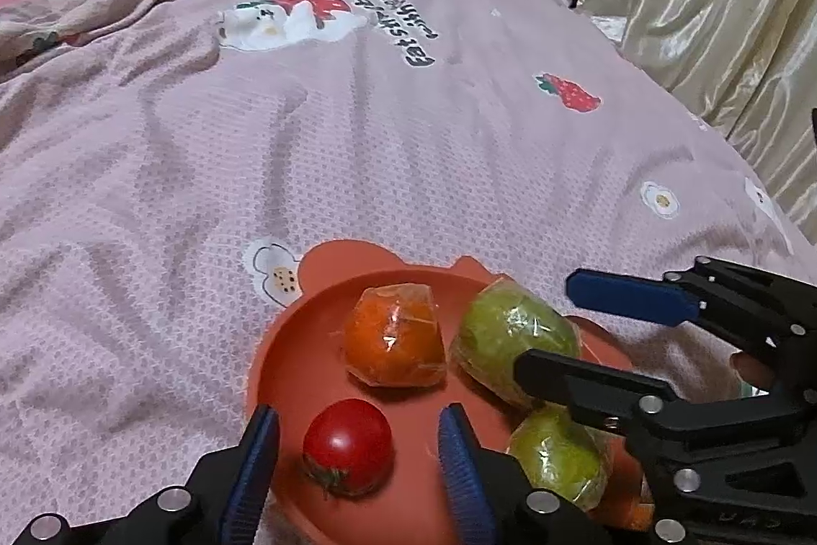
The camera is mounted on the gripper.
Query: Is the list [the green fruit @ (506, 320), the small red tomato @ (346, 450)] already sorted by image x from smallest to largest, with x growing rightward?
Result: no
Query: Copying the photo's arrangement of the small red tomato @ (346, 450) and the green fruit @ (506, 320) onto a shelf, which side would the small red tomato @ (346, 450) occupy, left or right?
Result: left
